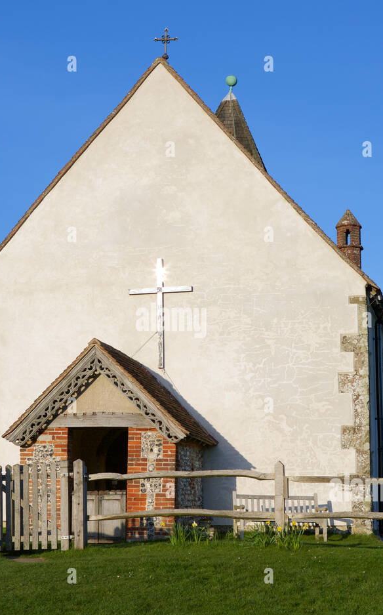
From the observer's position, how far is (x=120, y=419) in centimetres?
1765

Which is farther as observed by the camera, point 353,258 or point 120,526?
point 353,258

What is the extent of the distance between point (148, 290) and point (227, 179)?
318cm

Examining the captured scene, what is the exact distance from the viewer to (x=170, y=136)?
21.4 metres

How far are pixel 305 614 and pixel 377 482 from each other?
6.77m

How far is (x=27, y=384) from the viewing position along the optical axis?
21.1m

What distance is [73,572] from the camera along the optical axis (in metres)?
12.4

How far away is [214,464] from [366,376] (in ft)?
13.0

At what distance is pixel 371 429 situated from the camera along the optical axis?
778 inches

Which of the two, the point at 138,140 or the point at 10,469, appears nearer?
the point at 10,469

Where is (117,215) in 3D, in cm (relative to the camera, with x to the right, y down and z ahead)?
(-180, -221, 2137)

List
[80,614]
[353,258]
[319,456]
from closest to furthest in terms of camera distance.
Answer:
[80,614] → [319,456] → [353,258]

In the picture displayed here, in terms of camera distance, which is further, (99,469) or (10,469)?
(99,469)

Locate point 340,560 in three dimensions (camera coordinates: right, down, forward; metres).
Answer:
(2.32, 3.94, 13.61)

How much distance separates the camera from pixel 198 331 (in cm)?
2054

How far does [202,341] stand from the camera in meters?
20.5

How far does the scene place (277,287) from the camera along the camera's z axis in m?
20.2

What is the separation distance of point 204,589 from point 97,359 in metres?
7.10

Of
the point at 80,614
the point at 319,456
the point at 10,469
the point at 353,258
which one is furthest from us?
the point at 353,258

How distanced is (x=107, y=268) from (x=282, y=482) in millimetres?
8035

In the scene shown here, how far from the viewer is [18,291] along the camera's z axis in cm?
2156

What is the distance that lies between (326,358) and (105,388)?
5.10 metres

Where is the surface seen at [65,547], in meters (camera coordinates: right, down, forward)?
(-2.18, 4.16, 15.10)
